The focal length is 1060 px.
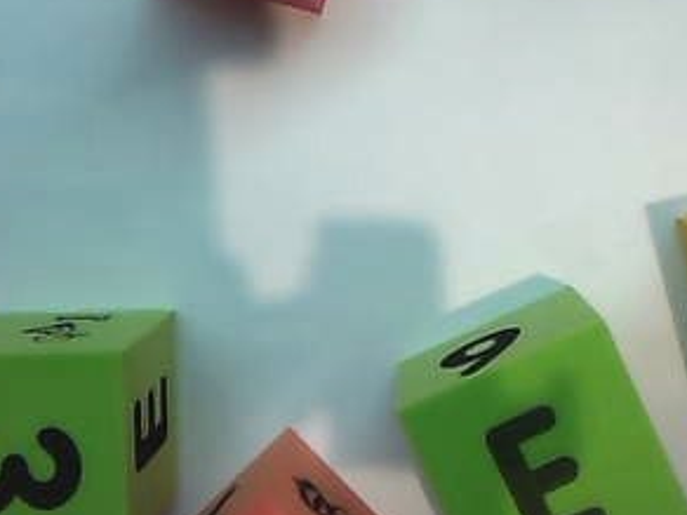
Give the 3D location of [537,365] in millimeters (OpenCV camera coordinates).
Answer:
(43, 24, 237)

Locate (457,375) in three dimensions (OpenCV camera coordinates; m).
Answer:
(0.026, 0.027, 0.249)

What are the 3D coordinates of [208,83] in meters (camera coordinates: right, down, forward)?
(-0.036, -0.047, 0.283)

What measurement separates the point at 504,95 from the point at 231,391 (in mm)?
108

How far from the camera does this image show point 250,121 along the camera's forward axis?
0.930 ft

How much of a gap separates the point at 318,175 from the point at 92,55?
6.9cm

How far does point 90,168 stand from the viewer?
0.945 ft

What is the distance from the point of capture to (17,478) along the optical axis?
0.246 meters

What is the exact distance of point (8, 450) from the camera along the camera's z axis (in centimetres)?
24.6

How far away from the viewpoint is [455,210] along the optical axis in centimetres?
28.3

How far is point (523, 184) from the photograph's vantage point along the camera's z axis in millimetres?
281

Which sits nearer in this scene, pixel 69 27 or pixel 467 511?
pixel 467 511

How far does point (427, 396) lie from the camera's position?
0.792ft

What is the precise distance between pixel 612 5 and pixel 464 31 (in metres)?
0.039

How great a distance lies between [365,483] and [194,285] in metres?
0.070

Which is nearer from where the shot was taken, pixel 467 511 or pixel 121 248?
pixel 467 511

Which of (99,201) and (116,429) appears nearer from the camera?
(116,429)

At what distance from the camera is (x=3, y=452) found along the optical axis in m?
0.246

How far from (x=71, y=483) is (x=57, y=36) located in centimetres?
11.7

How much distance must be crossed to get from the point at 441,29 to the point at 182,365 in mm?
114

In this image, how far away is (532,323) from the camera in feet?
0.858
